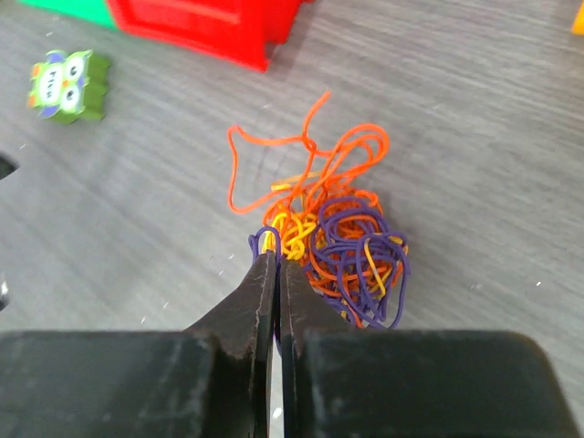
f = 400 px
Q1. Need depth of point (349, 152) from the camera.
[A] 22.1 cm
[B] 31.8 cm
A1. A

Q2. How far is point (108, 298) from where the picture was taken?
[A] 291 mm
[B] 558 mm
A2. A

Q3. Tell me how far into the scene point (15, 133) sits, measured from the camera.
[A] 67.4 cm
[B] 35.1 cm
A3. B

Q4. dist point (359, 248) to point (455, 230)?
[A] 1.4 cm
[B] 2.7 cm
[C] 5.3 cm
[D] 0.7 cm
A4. C

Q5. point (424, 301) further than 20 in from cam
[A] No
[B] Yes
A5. A

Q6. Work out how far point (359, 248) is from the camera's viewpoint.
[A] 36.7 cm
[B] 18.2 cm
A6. B

